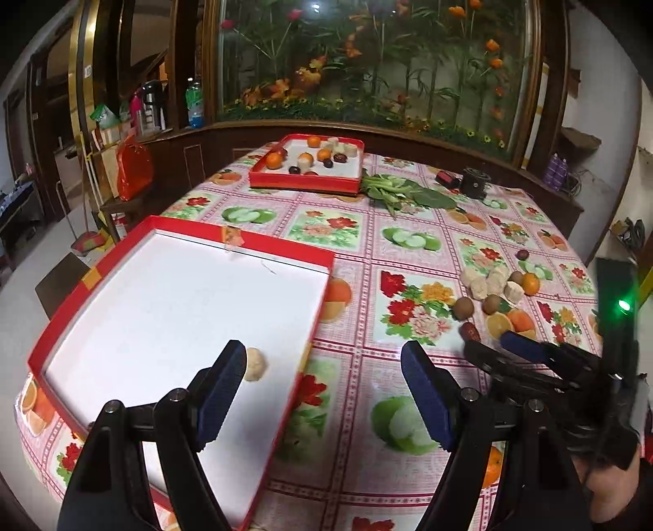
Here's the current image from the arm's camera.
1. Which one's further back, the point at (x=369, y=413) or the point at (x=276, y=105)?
the point at (x=276, y=105)
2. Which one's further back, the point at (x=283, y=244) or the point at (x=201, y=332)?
the point at (x=283, y=244)
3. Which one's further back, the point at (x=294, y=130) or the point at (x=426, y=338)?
the point at (x=294, y=130)
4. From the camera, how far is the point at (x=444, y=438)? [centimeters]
6.1 centimeters
